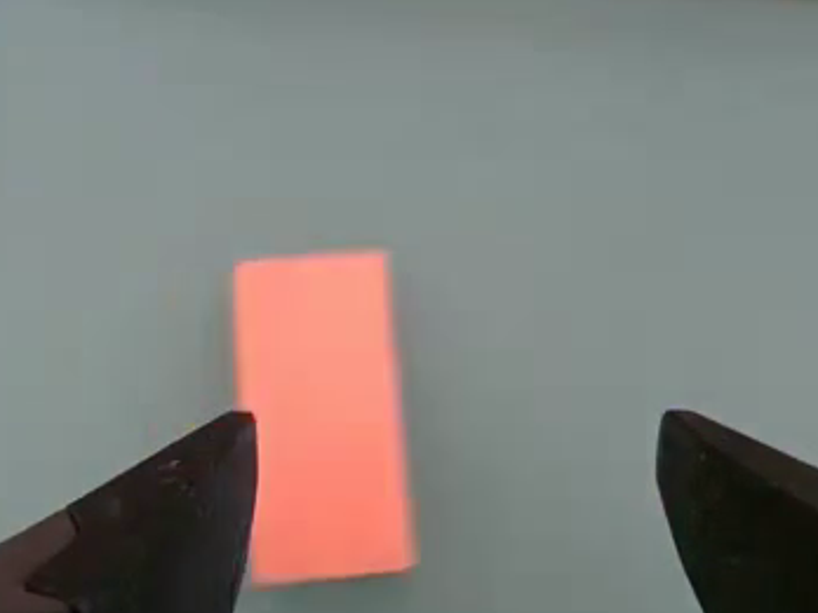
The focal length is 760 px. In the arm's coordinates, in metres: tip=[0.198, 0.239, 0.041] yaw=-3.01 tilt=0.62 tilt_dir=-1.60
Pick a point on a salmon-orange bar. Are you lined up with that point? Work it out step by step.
Salmon-orange bar: pixel (320, 414)
Where the gripper would land if lowered vertically: (416, 479)
Offset right in the image ≈ -0.019 m
Offset up in the image ≈ 0.010 m
Image right, in the arm's axes = (cos(yaw), sin(yaw)) = (cos(-3.01), sin(-3.01)) = (-0.991, -0.131)
Image up, in the arm's axes = (-sin(yaw), cos(yaw)) = (0.131, -0.991)
Move = offset right × image right + offset up × image up = -0.019 × (-0.991, -0.131) + 0.010 × (0.131, -0.991) = (0.020, -0.007) m
Target = tip + move = (0.198, 0.239) + (0.020, -0.007) = (0.218, 0.232) m
Length of the move = √(0.020² + (-0.007)²) = 0.021 m
Lined up (within 0.02 m)? 0.021 ≥ 0.02, so no
